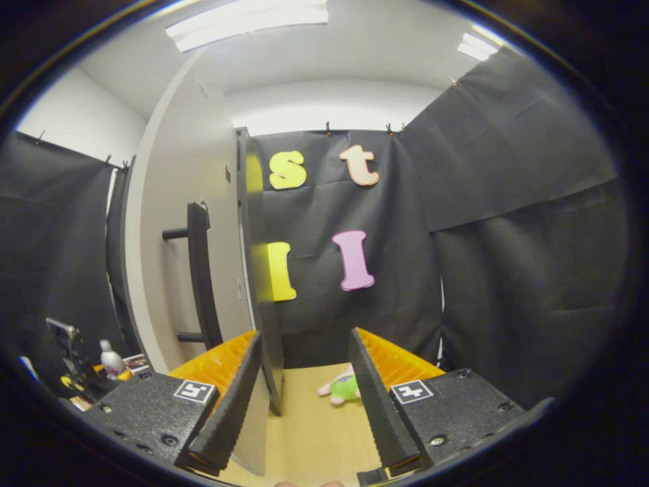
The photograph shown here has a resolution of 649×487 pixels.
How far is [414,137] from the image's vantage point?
0.970m

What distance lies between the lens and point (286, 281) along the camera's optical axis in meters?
0.943

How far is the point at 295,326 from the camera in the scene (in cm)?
92.0

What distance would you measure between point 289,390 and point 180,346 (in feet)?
2.540

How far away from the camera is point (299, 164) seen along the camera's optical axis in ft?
3.418

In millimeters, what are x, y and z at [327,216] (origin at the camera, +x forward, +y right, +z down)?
(1003, 15, -141)

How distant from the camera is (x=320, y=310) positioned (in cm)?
93.7

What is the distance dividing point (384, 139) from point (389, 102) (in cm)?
65.7

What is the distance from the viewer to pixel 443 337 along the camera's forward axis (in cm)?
91.0

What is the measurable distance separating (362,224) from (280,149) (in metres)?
0.626

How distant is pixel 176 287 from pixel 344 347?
96.5 cm

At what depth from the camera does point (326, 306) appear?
3.085 ft

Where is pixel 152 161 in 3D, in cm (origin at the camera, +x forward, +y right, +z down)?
(12.0, -13.4, -7.6)

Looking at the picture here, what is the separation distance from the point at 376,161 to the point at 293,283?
822mm

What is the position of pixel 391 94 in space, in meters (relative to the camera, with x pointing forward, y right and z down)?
(1.357, 0.600, -1.420)

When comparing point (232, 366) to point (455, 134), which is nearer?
point (232, 366)

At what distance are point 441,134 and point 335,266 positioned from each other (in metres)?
0.880

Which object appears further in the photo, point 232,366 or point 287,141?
point 287,141

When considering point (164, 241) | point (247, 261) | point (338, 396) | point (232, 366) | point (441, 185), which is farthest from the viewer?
point (441, 185)

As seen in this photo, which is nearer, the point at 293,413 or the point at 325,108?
the point at 293,413

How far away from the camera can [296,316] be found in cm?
92.6

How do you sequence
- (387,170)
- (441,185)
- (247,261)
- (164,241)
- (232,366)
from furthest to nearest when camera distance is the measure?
1. (387,170)
2. (441,185)
3. (247,261)
4. (164,241)
5. (232,366)

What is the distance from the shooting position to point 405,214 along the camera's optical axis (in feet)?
3.300
